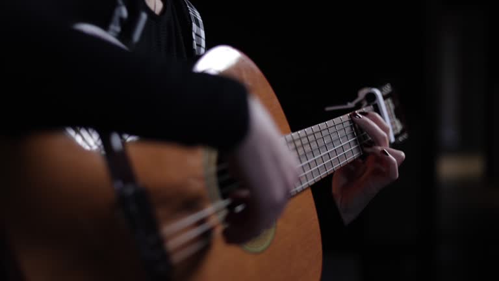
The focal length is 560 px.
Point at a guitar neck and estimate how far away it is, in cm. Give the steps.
Position in the image: (325, 148)
Opposite edges: (291, 192), (371, 109)
Apparent size = √((371 − 291)² + (192 − 109)²) = 115 px
Physical size ≈ 15.9 cm
Distance from the camera = focal length × physical size ÷ apparent size = 560 × 15.9 ÷ 115 = 77.4 cm
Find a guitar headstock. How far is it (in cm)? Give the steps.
Position in the image: (381, 107)
Opposite edges: (357, 94), (407, 130)
Apparent size = √((407 − 357)² + (130 − 94)²) = 62 px
Physical size ≈ 10.3 cm
Distance from the camera = focal length × physical size ÷ apparent size = 560 × 10.3 ÷ 62 = 93.0 cm
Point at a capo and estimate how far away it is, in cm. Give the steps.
Position in the image: (367, 101)
Opposite edges: (326, 107), (389, 116)
Apparent size = √((389 − 326)² + (116 − 107)²) = 64 px
Physical size ≈ 10.4 cm
Distance from the camera = focal length × physical size ÷ apparent size = 560 × 10.4 ÷ 64 = 91.0 cm
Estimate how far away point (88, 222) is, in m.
0.557
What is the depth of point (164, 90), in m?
0.535
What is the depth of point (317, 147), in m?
0.759
